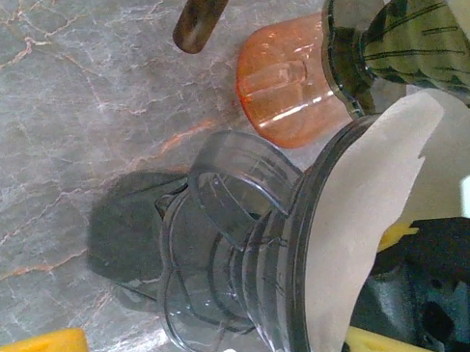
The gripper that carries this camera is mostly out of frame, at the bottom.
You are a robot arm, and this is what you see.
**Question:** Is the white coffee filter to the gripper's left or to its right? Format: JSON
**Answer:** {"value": "right"}

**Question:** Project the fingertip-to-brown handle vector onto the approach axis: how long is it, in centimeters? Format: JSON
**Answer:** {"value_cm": 18.1}

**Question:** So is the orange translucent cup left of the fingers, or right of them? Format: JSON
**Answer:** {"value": "right"}

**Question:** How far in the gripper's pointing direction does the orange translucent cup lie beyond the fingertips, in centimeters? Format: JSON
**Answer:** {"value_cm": 19.3}

